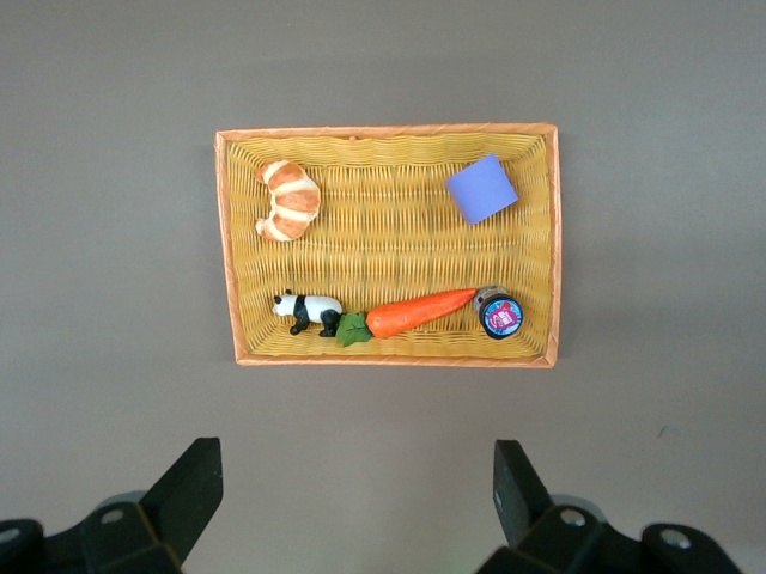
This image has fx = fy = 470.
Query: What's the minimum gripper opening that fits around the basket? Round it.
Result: approximately 28 centimeters
